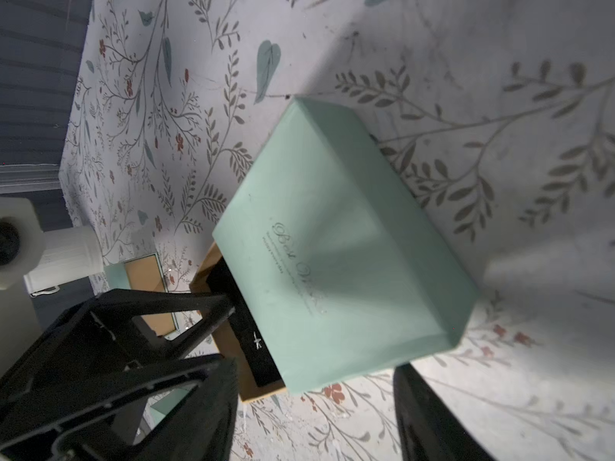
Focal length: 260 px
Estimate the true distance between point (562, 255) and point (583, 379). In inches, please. Roughly 1.6 inches.
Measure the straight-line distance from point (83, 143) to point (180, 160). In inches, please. The distance is about 12.4 inches.
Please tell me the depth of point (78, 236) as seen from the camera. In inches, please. 18.9 inches or so.
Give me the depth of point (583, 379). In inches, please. About 3.3 inches from the camera.
